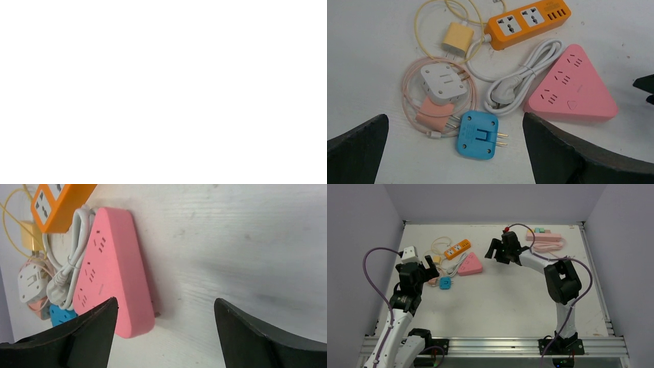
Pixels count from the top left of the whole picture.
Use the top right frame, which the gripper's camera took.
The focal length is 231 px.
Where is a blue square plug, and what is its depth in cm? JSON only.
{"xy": [478, 135], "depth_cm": 32.3}
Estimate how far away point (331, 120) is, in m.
0.316
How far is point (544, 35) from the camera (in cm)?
42.3
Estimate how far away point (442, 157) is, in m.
0.323
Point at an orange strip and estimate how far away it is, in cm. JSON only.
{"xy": [527, 21], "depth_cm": 39.0}
